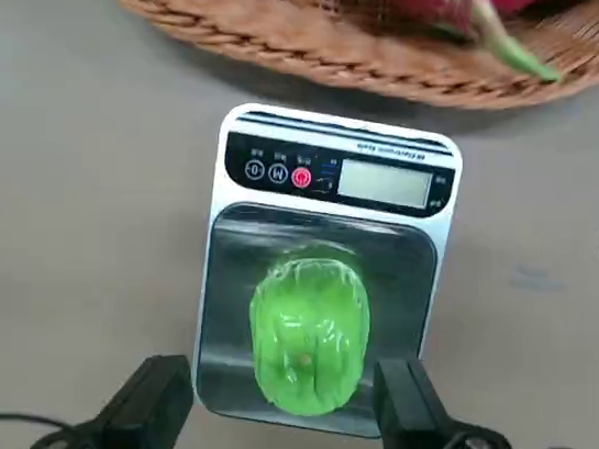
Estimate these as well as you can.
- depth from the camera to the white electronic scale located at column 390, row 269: 25.9 centimeters.
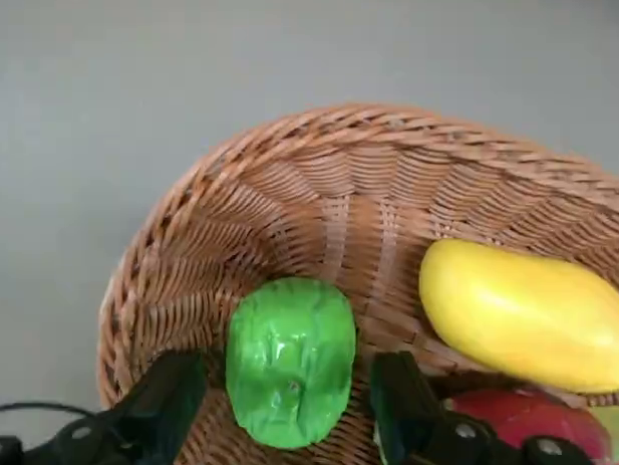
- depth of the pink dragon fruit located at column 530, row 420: 16.9 centimeters.
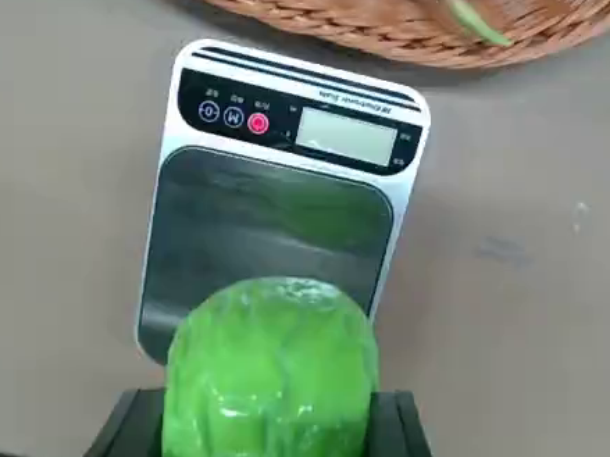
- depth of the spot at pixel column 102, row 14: 31.8 centimeters.
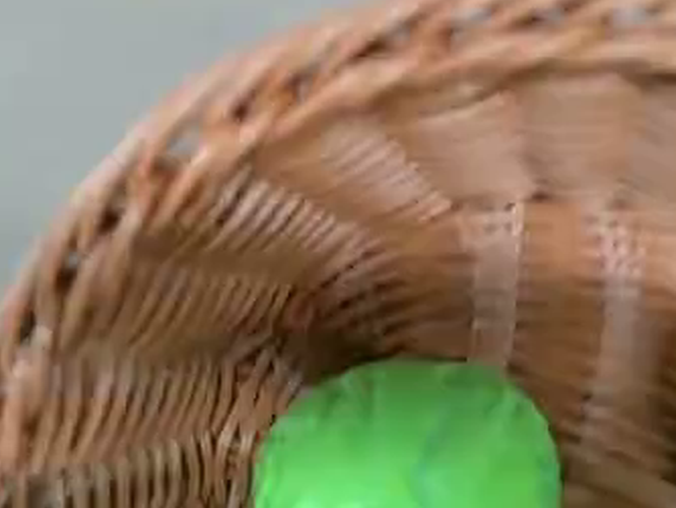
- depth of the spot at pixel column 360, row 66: 14.1 centimeters.
